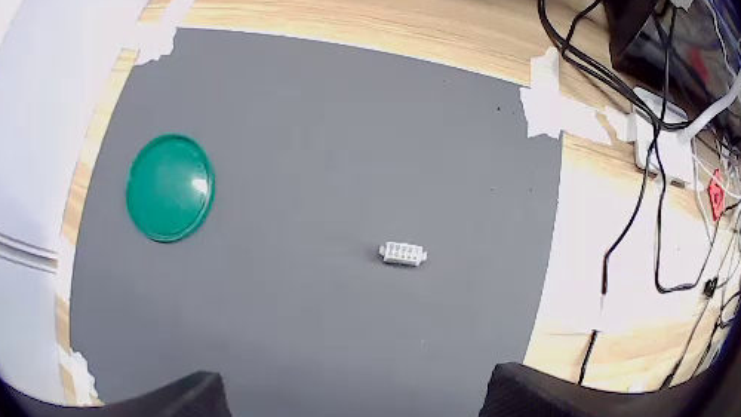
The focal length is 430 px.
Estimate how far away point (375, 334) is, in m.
0.265
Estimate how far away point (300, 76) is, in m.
0.330
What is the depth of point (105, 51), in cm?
33.2
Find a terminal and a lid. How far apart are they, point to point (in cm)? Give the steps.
Terminal: at (402, 251), depth ~ 26.4 cm
Lid: at (171, 186), depth ~ 30.5 cm
Difference across the image ~ 17.9 cm
Depth difference = 30.5 - 26.4 = 4.1 cm
Total distance = sqrt(difference across the image**2 + depth difference**2) = sqrt(17.9**2 + 4.1**2) = 18.4 cm
